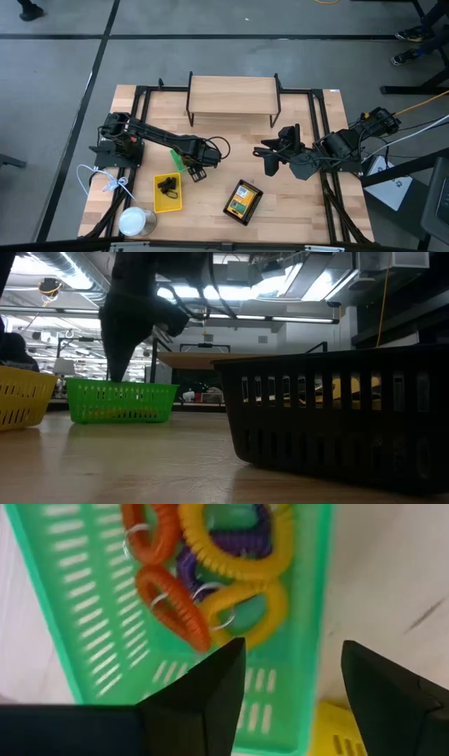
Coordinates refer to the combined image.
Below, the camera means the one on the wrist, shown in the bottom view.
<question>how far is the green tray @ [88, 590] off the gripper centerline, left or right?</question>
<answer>left: 100 mm</answer>
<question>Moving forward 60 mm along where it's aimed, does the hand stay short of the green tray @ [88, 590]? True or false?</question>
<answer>false</answer>
